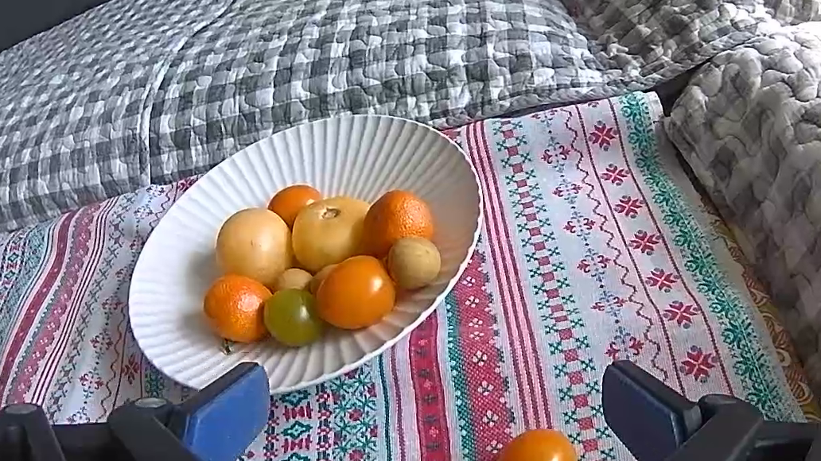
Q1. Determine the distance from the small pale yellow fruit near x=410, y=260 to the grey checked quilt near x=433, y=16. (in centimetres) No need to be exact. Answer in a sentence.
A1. Measured point to point, the small pale yellow fruit near x=410, y=260 and the grey checked quilt near x=433, y=16 are 25 cm apart.

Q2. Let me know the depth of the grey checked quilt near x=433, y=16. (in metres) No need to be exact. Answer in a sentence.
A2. Measured from the camera, the grey checked quilt near x=433, y=16 is 0.45 m away.

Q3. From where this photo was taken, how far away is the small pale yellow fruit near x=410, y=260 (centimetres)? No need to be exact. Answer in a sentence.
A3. The small pale yellow fruit near x=410, y=260 is at a depth of 27 cm.

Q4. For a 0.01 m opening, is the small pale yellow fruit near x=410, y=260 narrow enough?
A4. no

